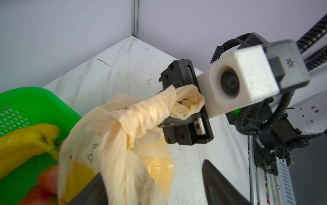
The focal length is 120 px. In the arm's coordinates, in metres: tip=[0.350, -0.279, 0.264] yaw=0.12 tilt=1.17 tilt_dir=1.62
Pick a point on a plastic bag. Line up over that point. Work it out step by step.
Plastic bag: pixel (127, 127)
Spot straight below the gripper: (141, 191)
Error right in the image: about -0.027 m
Error up in the image: about 0.016 m
Image right, in the arm's axes = (cos(yaw), sin(yaw)) = (cos(0.12), sin(0.12)) = (0.993, 0.120)
Image up, in the arm's axes = (-sin(yaw), cos(yaw)) = (-0.120, 0.993)
Move = error right * image right + error up * image up = -0.027 * (0.993, 0.120) + 0.016 * (-0.120, 0.993) = (-0.029, 0.013) m
New position = tip + move = (0.350, -0.279) + (-0.029, 0.013) = (0.321, -0.266) m
Length of the move = sqrt((-0.029)^2 + 0.013^2) = 0.032 m
Lined up before moving (within 0.02 m)? 0.032 >= 0.02, so no
